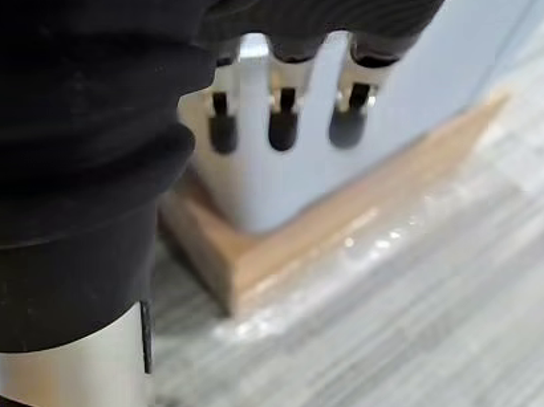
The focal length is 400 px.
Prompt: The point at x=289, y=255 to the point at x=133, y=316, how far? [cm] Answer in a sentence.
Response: Between the point at x=289, y=255 and the point at x=133, y=316, the distance is 45.2 centimetres.

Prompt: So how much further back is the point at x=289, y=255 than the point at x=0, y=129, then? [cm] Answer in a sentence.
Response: With the point at x=0, y=129 set to zero depth, the point at x=289, y=255 sits at 48.0 centimetres.

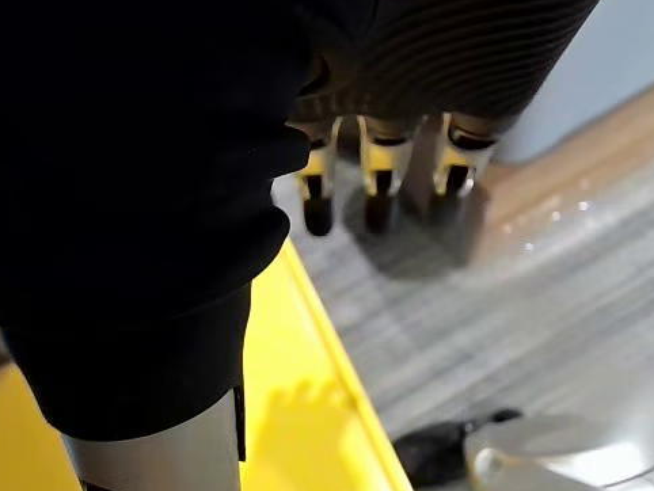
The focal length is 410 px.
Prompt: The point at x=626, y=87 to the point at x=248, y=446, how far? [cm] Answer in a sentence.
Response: Between the point at x=626, y=87 and the point at x=248, y=446, the distance is 52.1 centimetres.

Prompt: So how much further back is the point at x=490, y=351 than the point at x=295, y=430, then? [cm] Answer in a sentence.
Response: With the point at x=295, y=430 set to zero depth, the point at x=490, y=351 sits at 20.2 centimetres.

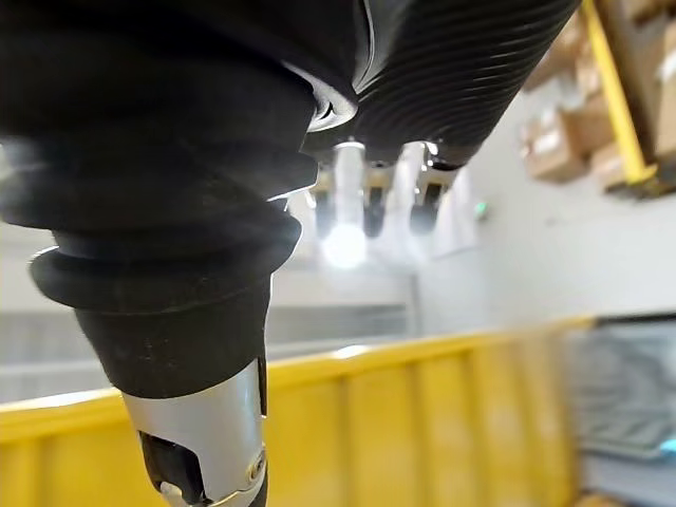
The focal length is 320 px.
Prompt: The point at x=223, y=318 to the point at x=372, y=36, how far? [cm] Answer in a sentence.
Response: Between the point at x=223, y=318 and the point at x=372, y=36, the distance is 6.6 centimetres.

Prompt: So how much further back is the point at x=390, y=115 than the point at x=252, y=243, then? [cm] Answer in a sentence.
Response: With the point at x=252, y=243 set to zero depth, the point at x=390, y=115 sits at 3.3 centimetres.

